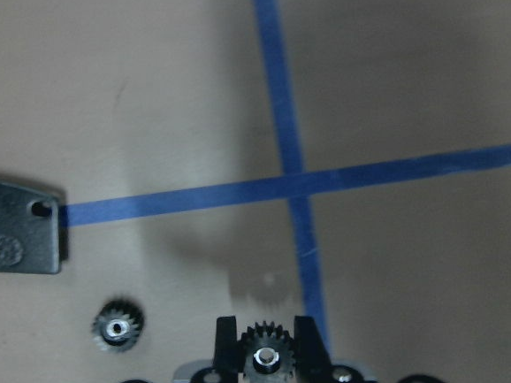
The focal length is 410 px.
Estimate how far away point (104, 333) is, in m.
0.193
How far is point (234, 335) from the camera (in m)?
0.141
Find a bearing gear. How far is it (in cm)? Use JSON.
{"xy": [267, 344], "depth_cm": 14.2}
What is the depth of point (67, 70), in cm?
17.9
